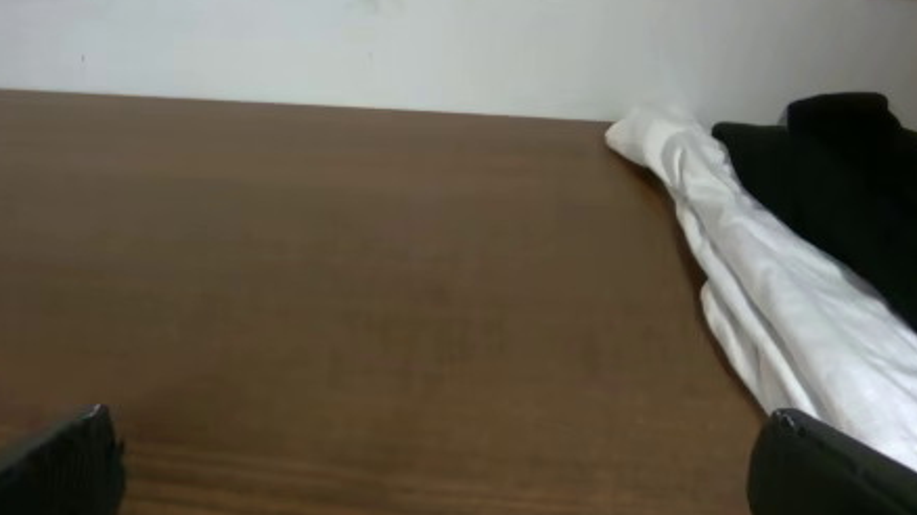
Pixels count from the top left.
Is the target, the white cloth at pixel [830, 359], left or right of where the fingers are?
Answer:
right
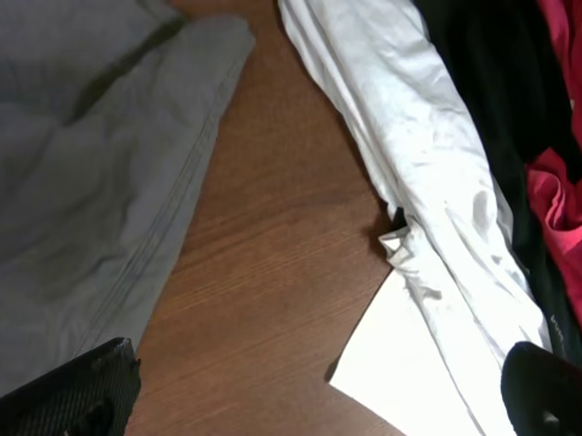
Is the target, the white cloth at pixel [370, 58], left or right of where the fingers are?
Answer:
right
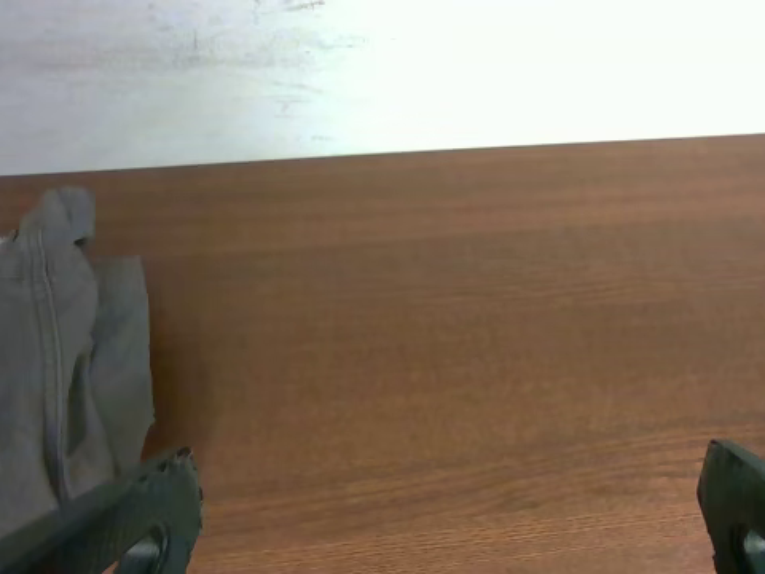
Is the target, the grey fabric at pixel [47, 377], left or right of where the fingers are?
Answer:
left
